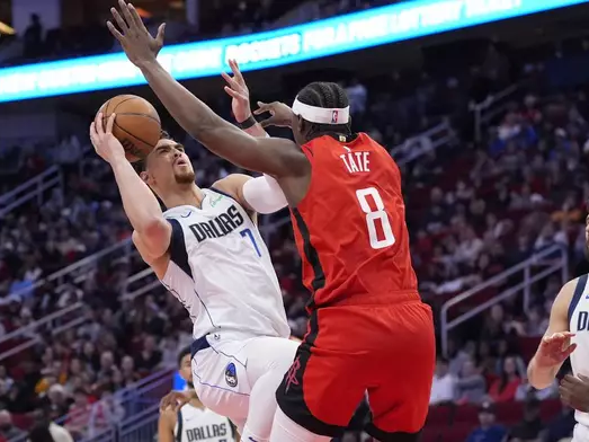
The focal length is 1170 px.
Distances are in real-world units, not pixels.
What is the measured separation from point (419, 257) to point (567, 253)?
244cm

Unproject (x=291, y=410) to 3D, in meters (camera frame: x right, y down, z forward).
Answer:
(-0.01, 0.75, 4.64)

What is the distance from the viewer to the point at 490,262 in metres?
15.0

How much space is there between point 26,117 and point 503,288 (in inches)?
578

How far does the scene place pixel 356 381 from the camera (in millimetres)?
4572

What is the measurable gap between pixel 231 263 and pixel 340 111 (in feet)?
3.70

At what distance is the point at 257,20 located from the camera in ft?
75.3

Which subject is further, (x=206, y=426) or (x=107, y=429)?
(x=107, y=429)

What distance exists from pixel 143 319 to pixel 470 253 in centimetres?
501

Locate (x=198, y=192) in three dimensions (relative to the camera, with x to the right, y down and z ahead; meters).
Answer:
(-0.49, -0.15, 6.03)

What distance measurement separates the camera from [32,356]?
59.7ft

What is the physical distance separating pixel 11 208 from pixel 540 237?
1201cm

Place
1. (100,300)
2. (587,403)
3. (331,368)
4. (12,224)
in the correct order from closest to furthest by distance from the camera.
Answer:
(331,368), (587,403), (100,300), (12,224)

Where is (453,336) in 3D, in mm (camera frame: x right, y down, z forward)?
(1906, 1385, 14084)

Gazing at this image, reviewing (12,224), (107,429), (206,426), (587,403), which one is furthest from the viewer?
(12,224)

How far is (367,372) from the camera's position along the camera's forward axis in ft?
15.0

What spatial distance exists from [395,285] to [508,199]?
1190 centimetres

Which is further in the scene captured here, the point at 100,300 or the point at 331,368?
the point at 100,300

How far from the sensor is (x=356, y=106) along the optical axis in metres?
21.2

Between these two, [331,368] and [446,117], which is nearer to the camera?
[331,368]

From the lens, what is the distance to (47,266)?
20547 mm

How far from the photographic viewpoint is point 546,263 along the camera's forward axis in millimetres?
14288

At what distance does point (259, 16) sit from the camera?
911 inches
